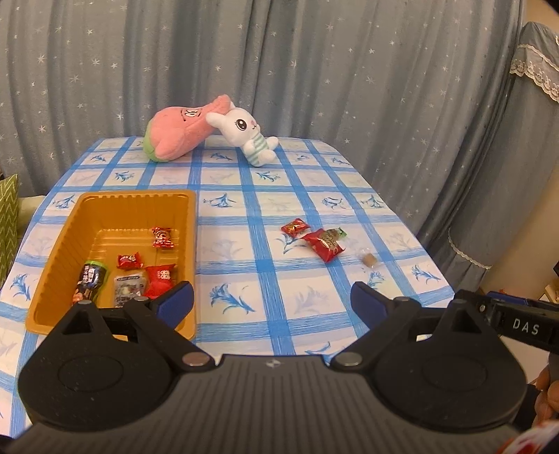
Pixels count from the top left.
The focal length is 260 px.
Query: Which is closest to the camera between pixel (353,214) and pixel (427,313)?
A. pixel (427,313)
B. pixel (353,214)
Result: A.
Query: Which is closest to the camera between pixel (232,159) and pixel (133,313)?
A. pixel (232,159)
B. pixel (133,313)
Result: B.
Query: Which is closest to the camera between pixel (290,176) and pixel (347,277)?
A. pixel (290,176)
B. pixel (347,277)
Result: B.
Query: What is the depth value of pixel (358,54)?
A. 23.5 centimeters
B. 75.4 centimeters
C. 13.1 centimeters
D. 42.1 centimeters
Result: B.
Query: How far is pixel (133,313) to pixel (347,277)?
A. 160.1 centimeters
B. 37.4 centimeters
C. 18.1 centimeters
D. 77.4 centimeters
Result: B.
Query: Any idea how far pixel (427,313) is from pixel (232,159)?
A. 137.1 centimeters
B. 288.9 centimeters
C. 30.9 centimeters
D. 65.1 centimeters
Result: D.
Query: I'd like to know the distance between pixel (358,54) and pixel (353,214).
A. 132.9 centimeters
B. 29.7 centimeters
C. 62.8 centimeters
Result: C.
